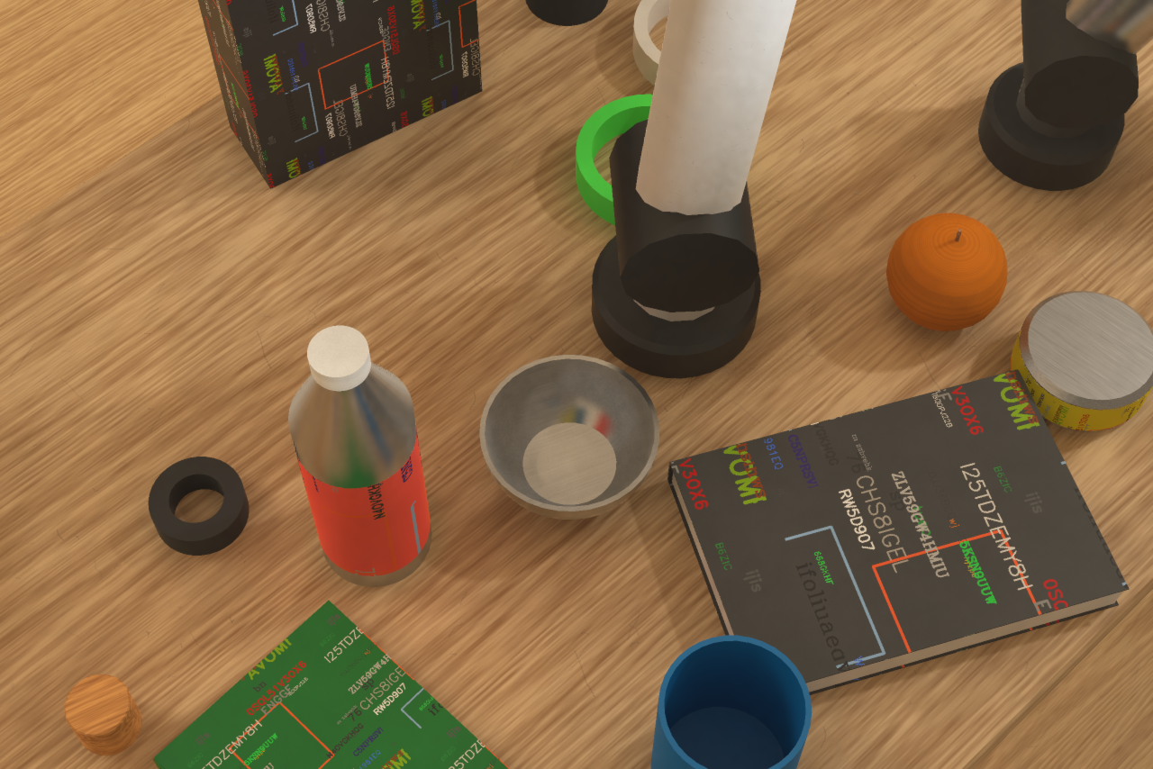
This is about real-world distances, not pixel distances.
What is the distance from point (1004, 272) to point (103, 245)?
1.876 feet

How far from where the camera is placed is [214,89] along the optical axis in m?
2.05

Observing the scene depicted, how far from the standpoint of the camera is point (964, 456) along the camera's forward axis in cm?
104.7

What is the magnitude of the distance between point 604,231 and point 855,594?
0.992 ft

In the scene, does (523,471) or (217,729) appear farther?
(523,471)

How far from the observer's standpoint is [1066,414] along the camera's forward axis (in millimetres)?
1067

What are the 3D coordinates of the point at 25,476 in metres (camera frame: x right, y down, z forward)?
(-0.329, 0.055, 1.063)

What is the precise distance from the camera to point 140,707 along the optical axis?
0.99m

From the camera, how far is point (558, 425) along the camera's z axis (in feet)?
3.54

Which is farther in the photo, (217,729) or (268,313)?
(268,313)

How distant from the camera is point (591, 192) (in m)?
1.15

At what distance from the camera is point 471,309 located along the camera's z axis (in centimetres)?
112.7

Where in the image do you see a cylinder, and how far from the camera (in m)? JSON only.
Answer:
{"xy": [103, 714], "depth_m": 0.953}

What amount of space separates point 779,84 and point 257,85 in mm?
362

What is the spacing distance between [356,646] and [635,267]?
0.26 metres

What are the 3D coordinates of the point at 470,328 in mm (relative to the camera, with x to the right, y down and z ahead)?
(-67, -35, 1119)

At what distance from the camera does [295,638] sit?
39.23 inches
